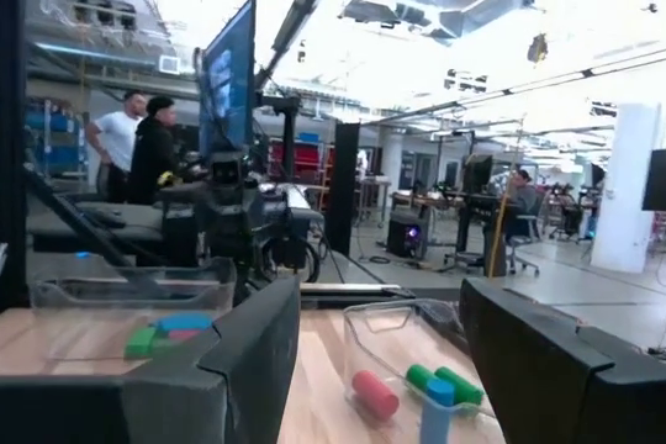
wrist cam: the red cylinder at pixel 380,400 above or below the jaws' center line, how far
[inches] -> down by 11.5 inches
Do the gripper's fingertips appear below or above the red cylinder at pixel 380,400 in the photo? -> above
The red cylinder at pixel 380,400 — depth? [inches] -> 17.9 inches
